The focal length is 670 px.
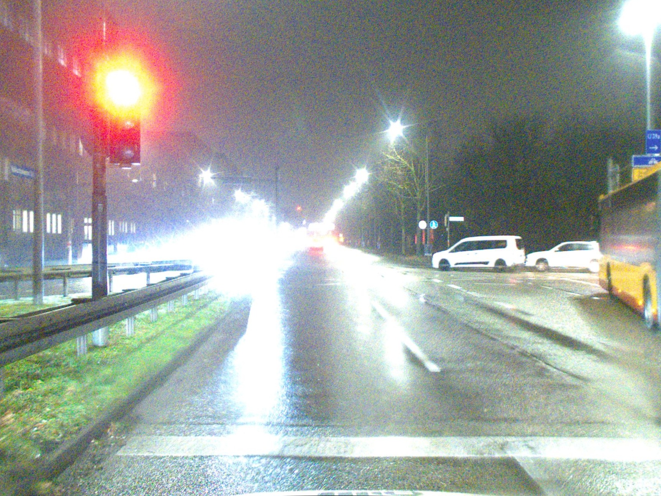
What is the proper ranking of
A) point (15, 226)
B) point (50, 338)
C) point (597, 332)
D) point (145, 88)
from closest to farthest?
point (50, 338), point (145, 88), point (597, 332), point (15, 226)

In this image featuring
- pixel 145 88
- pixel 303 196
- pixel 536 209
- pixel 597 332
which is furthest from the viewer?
pixel 536 209

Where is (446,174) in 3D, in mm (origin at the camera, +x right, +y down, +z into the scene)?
(9195, -5576, 52721)

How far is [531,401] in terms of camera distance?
22.0 feet

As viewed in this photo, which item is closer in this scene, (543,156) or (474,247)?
(474,247)

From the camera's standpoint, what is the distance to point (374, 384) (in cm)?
735

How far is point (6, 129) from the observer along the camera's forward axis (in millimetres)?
51608

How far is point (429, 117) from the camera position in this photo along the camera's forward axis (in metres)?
55.9

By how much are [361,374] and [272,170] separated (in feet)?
114

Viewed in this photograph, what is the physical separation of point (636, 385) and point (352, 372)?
10.6ft

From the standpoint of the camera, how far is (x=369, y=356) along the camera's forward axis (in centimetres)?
930

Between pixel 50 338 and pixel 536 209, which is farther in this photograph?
pixel 536 209

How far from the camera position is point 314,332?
11598 mm

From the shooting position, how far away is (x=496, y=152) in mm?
69002

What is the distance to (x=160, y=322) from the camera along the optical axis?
1053 cm

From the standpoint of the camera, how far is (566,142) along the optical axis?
179 ft

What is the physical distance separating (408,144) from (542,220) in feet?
45.1

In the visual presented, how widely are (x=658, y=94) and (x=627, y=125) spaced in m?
1.51

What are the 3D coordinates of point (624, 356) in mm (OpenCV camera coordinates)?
(4098, 1442, 9292)

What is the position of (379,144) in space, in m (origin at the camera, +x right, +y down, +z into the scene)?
(4.21, -8.55, 57.83)

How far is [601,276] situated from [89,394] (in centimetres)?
1730

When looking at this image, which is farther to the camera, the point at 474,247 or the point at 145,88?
the point at 474,247

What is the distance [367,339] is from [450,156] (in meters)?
50.2
